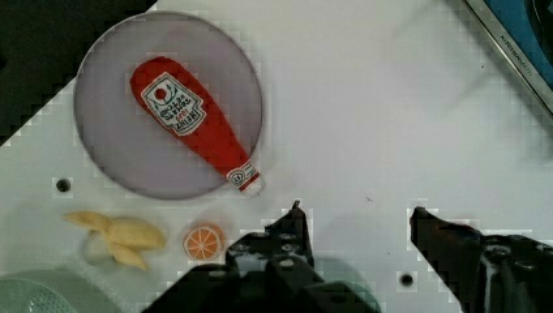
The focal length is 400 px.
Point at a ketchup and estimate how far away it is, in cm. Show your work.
Pixel: (189, 128)
Opposite edges: (140, 67), (261, 178)
Span in pixels = sqrt((261 - 140)**2 + (178 - 67)**2) = 164 px
True span ~ 19.8 cm
Distance = focal length * true span / span in pixels = 400 * 19.8 / 164 = 48.3 cm
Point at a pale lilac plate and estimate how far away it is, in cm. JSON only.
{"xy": [110, 142], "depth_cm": 51.5}
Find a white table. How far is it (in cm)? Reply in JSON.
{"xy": [391, 98], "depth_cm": 52.8}
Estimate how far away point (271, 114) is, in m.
0.523
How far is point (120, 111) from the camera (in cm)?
51.8
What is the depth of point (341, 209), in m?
0.524
